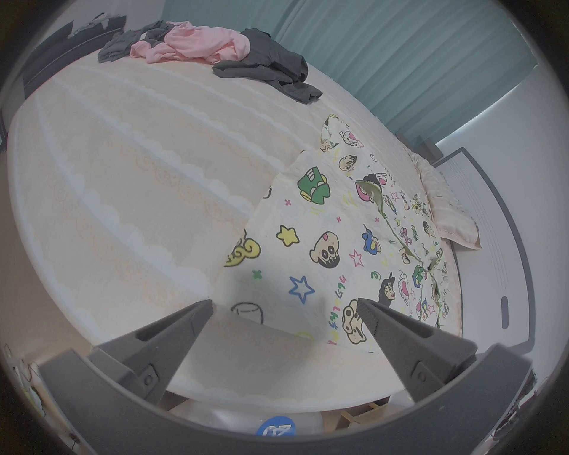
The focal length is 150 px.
- how far away is pixel (x=318, y=290) from the camera in this shot
No need to be exact.
- The range from the camera to pixel (x=318, y=290) is 13 cm.
- how far away is pixel (x=276, y=137) from the camera in this shot
No need to be exact.
- The range from the camera to pixel (x=276, y=137) is 19 cm.
- how far away is pixel (x=196, y=227) from the camera in this shot
No need to be exact.
- The range from the camera to pixel (x=196, y=227) is 11 cm.
- how far away is pixel (x=340, y=346) from the camera in this shot
No need to be exact.
- The range from the camera to pixel (x=340, y=346) is 12 cm.
- how far away is pixel (x=401, y=133) from the camera in this shot
No need to be exact.
- The range from the camera to pixel (x=401, y=133) is 114 cm.
